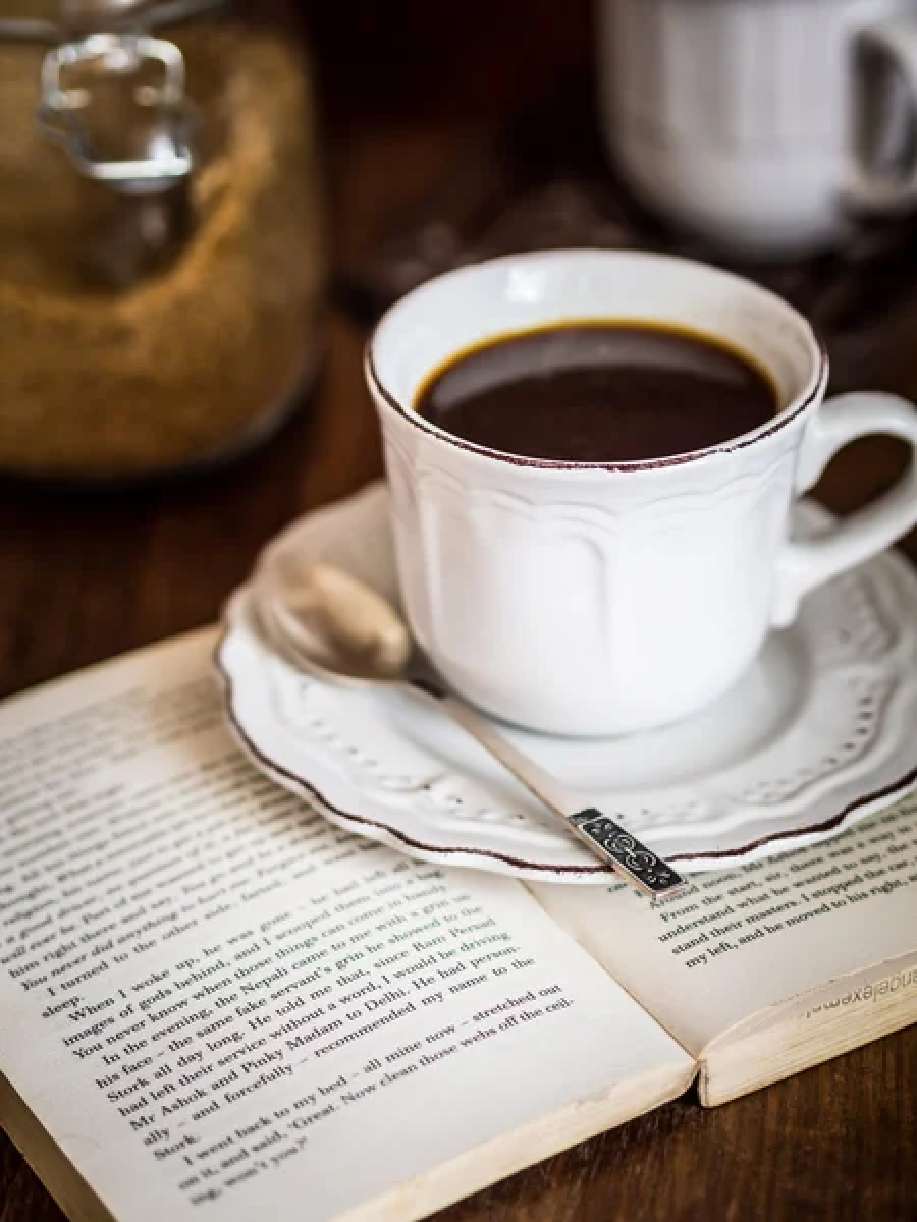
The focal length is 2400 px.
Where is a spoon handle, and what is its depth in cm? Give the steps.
Position in the image: (573, 809)
Edges: (439, 697), (675, 893)
Apparent size = sqrt((675 - 439)^2 + (893 - 697)^2) = 307 px
True size: about 5.6 cm
Distance from the camera = focal length * true size / apparent size = 2400 * 5.6 / 307 = 43.8 cm
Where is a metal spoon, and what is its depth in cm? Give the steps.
Position in the image: (386, 658)
Edges: (259, 573), (679, 891)
Apparent size = sqrt((679 - 259)^2 + (891 - 573)^2) = 527 px
True size: about 10.8 cm
Distance from the camera = focal length * true size / apparent size = 2400 * 10.8 / 527 = 49.2 cm
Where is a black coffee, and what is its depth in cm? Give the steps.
Position in the image: (600, 396)
Edges: (420, 396), (775, 392)
Apparent size = sqrt((775 - 420)^2 + (396 - 392)^2) = 355 px
True size: about 7.0 cm
Distance from the camera = focal length * true size / apparent size = 2400 * 7.0 / 355 = 47.3 cm
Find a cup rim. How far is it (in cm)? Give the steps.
Position in the image: (591, 467)
Edges: (363, 365), (824, 377)
Apparent size = sqrt((824 - 363)^2 + (377 - 365)^2) = 461 px
True size: about 8.6 cm
Distance from the camera = focal length * true size / apparent size = 2400 * 8.6 / 461 = 44.8 cm
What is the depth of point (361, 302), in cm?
64.6
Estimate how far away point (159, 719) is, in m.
0.502
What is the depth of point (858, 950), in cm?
42.9
